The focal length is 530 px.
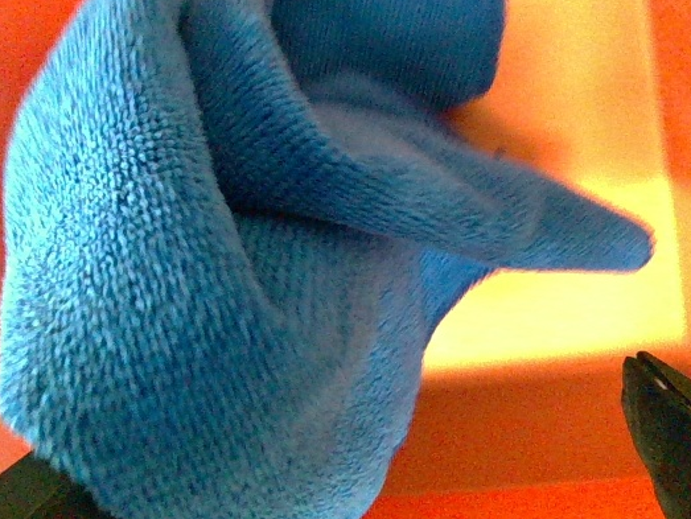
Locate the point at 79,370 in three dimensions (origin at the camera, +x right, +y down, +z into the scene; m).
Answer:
(-0.034, 0.014, 0.067)

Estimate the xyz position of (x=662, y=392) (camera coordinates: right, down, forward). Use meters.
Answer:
(0.053, 0.022, 0.086)

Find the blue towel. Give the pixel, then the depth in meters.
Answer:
(221, 256), 0.068 meters

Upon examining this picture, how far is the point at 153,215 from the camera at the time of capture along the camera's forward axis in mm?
68

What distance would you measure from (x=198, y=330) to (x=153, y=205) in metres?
0.017

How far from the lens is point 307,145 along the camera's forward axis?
0.267ft

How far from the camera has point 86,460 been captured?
0.069m

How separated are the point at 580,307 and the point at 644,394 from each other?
13.2cm

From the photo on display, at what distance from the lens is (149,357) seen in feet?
0.220

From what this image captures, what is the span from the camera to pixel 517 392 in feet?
0.727

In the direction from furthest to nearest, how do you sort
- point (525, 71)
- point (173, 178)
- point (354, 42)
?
1. point (525, 71)
2. point (354, 42)
3. point (173, 178)

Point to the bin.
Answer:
(563, 454)

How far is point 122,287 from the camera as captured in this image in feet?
0.220

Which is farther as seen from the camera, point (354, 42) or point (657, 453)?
point (354, 42)

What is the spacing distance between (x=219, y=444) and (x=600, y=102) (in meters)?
0.203

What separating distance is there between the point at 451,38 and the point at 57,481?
181mm

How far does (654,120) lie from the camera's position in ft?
0.678

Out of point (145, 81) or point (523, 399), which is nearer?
point (145, 81)

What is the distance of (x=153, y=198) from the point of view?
68mm
